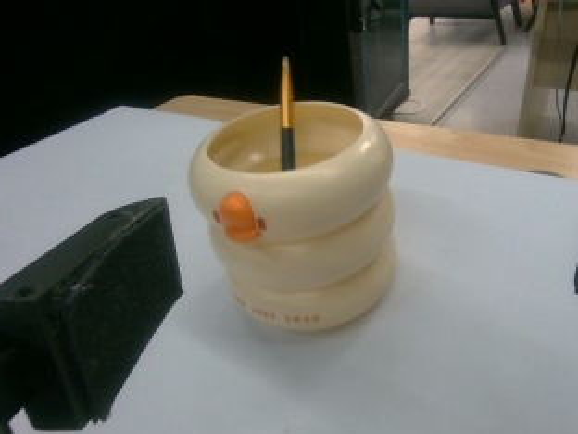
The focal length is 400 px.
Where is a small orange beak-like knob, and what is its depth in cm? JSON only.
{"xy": [243, 227], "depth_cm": 17.2}
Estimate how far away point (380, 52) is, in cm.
172.7
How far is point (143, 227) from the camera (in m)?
0.076
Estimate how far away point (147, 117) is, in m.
0.522
